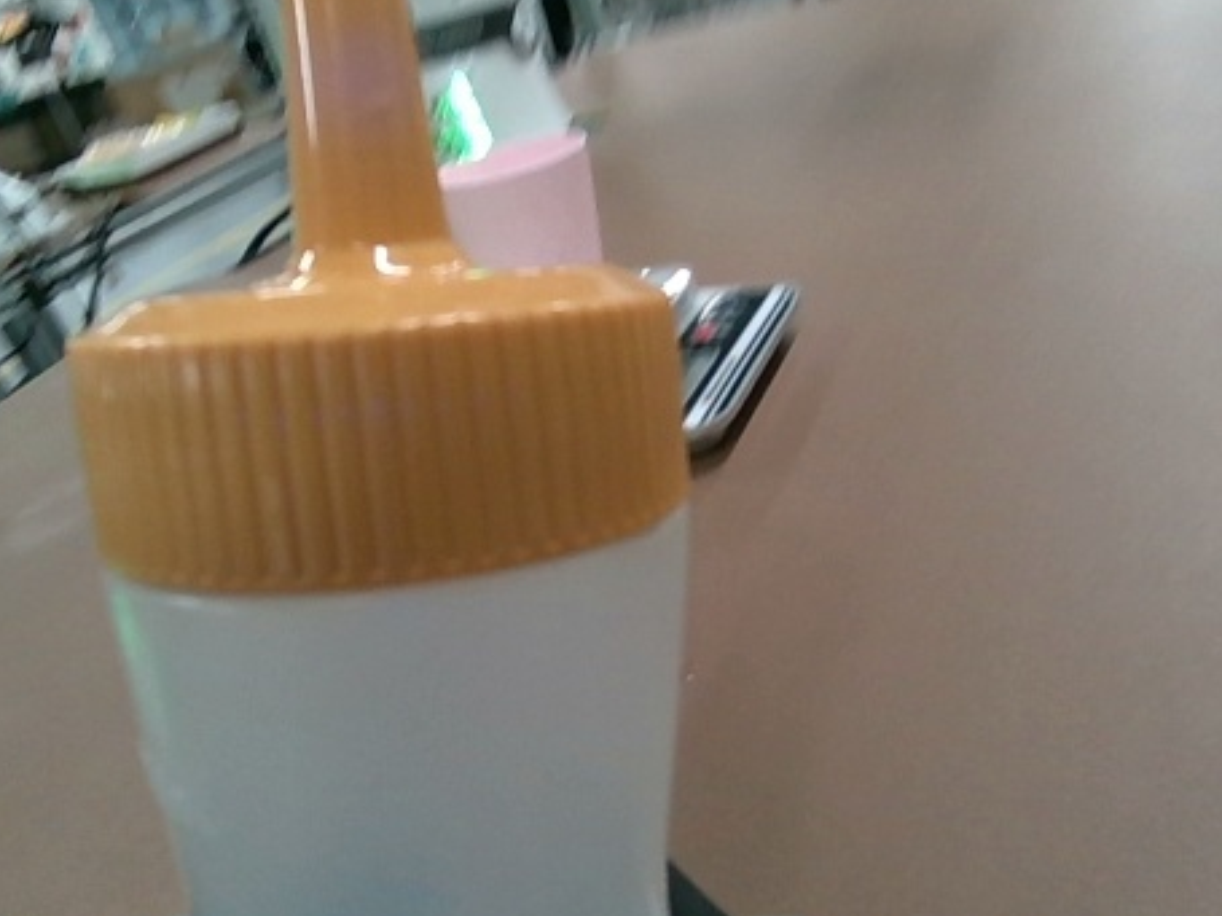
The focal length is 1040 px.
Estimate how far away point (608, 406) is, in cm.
8.5
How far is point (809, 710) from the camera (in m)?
0.308
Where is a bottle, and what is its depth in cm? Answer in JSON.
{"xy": [385, 471], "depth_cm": 7.7}
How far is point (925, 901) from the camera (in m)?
0.245
